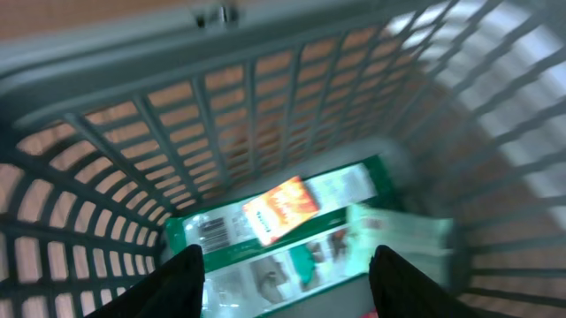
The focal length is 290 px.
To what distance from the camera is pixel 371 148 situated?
41.7 cm

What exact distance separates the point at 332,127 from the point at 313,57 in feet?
0.439

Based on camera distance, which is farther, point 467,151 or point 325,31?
point 467,151

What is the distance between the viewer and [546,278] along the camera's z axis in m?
0.270

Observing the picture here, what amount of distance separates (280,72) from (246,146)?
0.095 metres

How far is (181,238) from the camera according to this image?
1.090ft

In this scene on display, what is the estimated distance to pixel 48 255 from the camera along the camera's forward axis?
17.2cm

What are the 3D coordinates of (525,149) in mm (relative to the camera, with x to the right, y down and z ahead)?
(228, -9, 269)

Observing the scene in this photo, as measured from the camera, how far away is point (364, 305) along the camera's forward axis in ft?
1.100

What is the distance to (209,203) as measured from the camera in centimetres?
35.3

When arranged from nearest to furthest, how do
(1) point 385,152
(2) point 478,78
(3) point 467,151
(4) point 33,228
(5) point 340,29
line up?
(4) point 33,228 → (5) point 340,29 → (2) point 478,78 → (3) point 467,151 → (1) point 385,152

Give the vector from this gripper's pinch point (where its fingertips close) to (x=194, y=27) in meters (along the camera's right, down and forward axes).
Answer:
(-0.048, -0.105, 0.060)

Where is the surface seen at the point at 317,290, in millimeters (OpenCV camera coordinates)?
(38, 152, 332)

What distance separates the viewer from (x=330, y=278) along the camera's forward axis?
1.108 ft

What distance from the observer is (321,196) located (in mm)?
374

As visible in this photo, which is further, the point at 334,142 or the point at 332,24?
the point at 334,142

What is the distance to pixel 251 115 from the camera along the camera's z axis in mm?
245

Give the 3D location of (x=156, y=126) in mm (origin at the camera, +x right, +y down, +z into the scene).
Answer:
(-91, -23, 203)

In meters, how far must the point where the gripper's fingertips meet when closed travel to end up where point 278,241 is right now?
0.257

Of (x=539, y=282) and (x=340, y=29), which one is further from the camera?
(x=539, y=282)

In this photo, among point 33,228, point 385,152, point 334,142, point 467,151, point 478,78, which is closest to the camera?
point 33,228

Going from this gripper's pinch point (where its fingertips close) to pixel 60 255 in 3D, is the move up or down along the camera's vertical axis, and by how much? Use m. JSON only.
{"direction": "down", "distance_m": 0.028}

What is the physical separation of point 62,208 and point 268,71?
169 mm

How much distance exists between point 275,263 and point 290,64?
228 millimetres

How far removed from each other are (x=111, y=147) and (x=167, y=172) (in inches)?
2.69

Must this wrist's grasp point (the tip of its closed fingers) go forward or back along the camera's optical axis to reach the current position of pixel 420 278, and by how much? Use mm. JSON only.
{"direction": "back", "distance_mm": 25}

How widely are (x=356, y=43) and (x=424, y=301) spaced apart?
0.206 m
